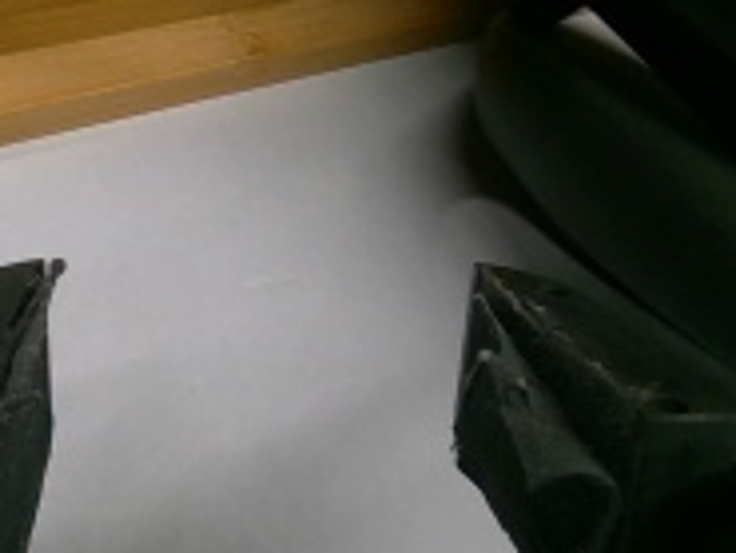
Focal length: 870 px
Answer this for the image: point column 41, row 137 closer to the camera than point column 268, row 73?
Yes.
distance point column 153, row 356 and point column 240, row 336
0.7 inches.
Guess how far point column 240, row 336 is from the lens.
6.7 inches.
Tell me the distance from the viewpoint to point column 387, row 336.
7.1 inches.
